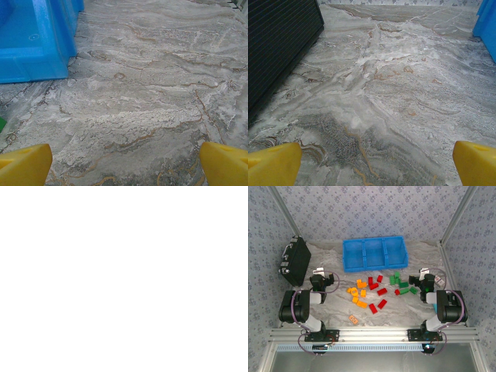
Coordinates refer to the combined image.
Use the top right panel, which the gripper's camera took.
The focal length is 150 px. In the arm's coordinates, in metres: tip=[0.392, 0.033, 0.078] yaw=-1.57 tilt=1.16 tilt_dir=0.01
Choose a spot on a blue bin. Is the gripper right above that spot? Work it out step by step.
Blue bin: pixel (488, 27)
Going straight down, the gripper lands at: (378, 174)
Gap right in the image ≈ 0.175 m
Gap up in the image ≈ 0.196 m
Image right, in the arm's axes = (cos(yaw), sin(yaw)) = (cos(-1.57), sin(-1.57)) = (0.001, -1.000)
Image up, in the arm's axes = (-sin(yaw), cos(yaw)) = (1.000, 0.001)
Move = gap right × image right + gap up × image up = 0.175 × (0.001, -1.000) + 0.196 × (1.000, 0.001) = (0.196, -0.175) m
New position = tip + move = (0.392, 0.033) + (0.196, -0.175) = (0.588, -0.142) m
Distance to move = √(0.196² + (-0.175)²) = 0.263 m
Lined up (within 0.02 m)? 0.263 ≥ 0.02, so no
